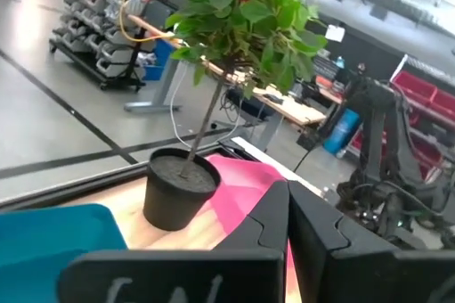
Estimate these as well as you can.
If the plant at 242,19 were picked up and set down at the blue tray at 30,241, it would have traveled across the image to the left.
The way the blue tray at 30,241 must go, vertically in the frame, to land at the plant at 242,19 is up.
